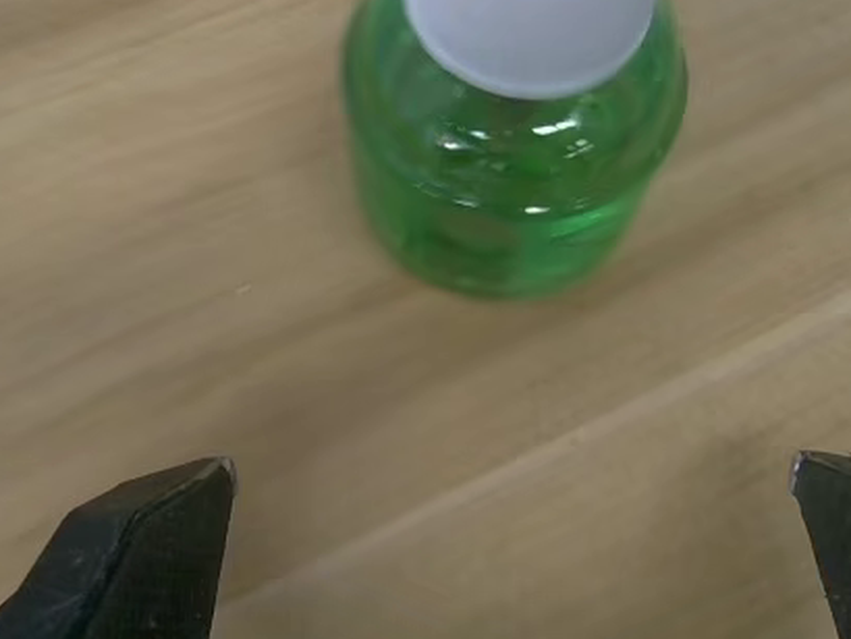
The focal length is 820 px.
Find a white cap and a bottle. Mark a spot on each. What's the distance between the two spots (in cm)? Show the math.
White cap: at (530, 7), depth ≈ 7.9 cm
Bottle: at (517, 65), depth ≈ 8.6 cm
Gap in the image plane ≈ 0.3 cm
Depth gap = 8.6 - 7.9 = 0.7 cm
Straight-line distance = sqrt(gap in the image plane^2 + depth gap^2) = sqrt(0.3^2 + 0.7^2) = 0.8 cm
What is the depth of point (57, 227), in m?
0.12
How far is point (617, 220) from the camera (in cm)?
11.0
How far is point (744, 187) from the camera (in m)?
0.13
